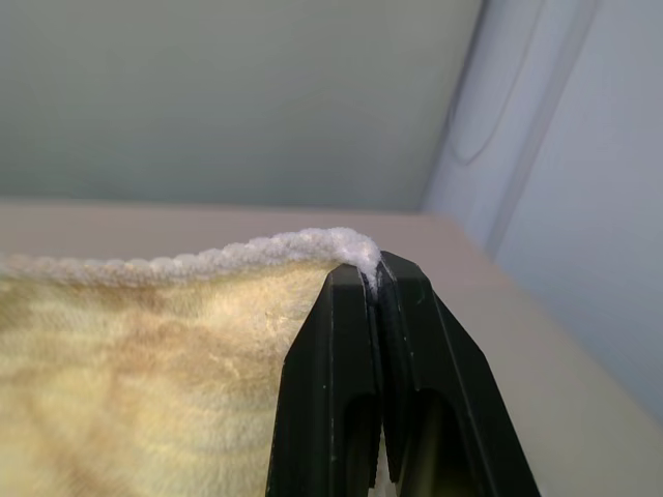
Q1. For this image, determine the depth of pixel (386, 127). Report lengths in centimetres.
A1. Approx. 83.8 cm

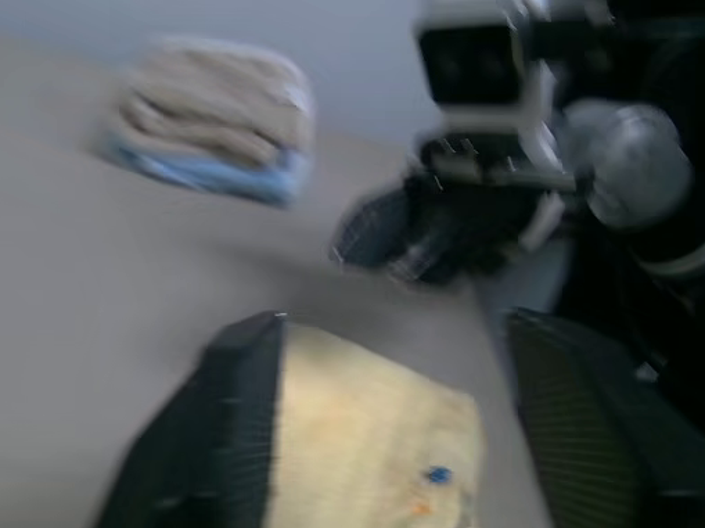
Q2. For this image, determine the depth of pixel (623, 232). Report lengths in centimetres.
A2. Approx. 34.6 cm

